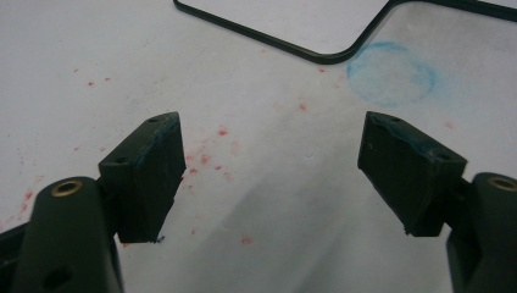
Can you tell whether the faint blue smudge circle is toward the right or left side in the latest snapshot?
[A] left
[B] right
[B] right
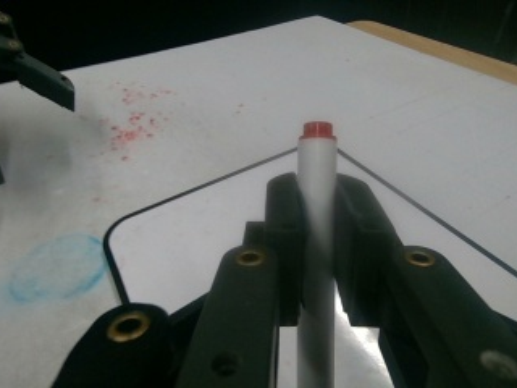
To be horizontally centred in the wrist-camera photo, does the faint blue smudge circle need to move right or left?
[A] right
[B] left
[A] right
